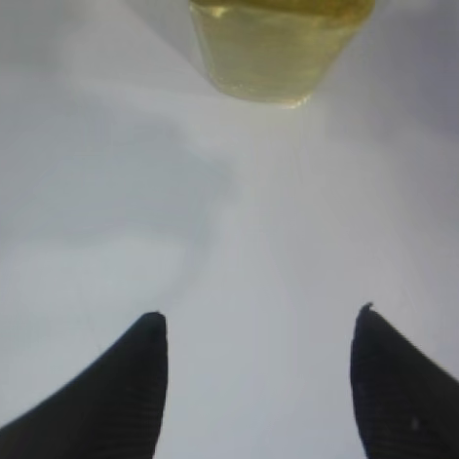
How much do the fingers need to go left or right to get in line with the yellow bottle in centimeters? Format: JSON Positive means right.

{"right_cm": 0.3}

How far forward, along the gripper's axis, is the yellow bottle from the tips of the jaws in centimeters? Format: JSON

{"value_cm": 7.3}

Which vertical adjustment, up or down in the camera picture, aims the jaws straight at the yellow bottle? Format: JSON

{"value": "up"}

